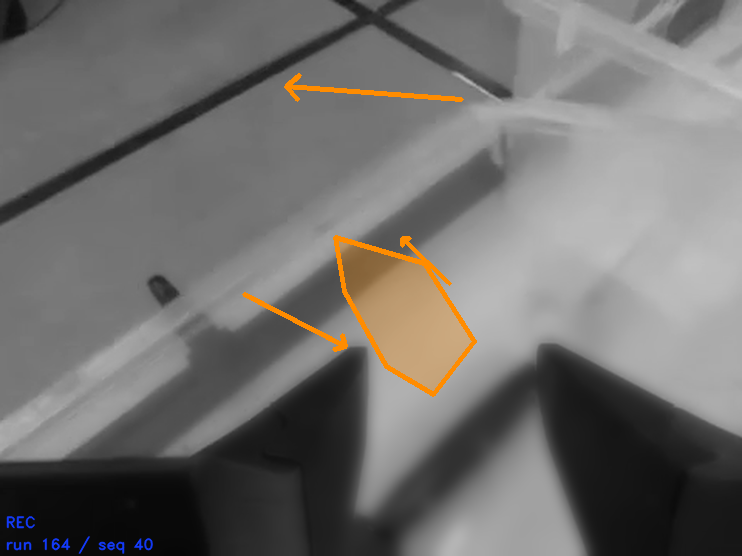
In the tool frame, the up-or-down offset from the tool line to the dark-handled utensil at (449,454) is 11.2cm down.
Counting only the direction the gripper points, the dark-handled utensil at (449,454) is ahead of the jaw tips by 11.0cm.
